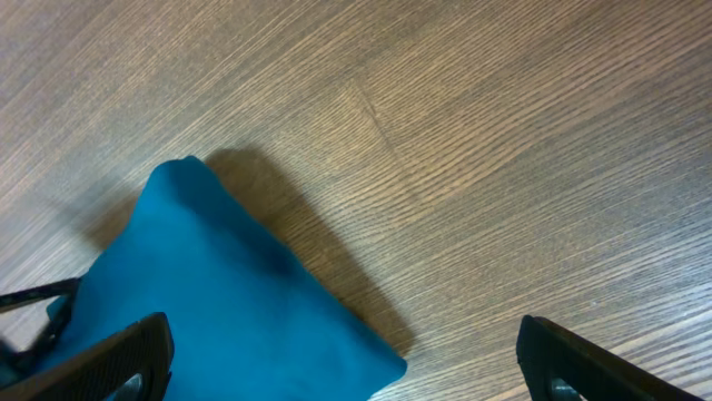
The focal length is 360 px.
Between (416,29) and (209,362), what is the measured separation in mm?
247

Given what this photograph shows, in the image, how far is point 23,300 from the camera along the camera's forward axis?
26.4 centimetres

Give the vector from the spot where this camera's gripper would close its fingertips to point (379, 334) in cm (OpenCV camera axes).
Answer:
(1.8, 5.6, 14.7)

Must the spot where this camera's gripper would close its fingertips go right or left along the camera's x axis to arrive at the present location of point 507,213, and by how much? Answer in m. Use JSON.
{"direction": "right", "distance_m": 0.094}

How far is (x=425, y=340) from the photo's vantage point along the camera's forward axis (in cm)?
23.3

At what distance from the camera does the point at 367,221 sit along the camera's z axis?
24.2 centimetres

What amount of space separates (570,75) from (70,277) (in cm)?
41.9

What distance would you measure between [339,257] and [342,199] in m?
0.040

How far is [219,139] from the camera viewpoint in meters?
0.273

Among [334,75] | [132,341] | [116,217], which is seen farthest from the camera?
[116,217]

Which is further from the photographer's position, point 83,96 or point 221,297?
point 83,96

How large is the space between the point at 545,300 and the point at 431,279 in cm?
6.8

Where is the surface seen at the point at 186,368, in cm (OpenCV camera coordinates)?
(-10.5, 10.7, 22.7)

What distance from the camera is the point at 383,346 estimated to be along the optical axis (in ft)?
0.726

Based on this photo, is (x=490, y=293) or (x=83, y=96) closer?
(x=490, y=293)

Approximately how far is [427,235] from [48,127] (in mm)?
348

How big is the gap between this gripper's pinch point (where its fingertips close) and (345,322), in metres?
0.129

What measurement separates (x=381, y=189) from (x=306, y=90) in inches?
3.44

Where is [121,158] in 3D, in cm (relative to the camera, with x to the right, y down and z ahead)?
(-19.4, -3.4, 30.0)

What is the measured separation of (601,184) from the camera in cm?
20.4

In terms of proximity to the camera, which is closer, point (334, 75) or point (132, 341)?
point (132, 341)

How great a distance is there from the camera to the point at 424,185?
0.759 ft

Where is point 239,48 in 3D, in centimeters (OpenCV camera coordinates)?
(-8.4, -11.2, 26.7)

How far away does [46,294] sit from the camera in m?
0.275

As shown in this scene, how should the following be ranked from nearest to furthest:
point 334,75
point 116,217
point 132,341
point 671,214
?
point 132,341 < point 671,214 < point 334,75 < point 116,217

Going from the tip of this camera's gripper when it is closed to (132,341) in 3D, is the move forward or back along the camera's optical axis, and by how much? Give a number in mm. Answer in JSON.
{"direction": "back", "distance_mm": 17}

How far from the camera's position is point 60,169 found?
12.61 inches
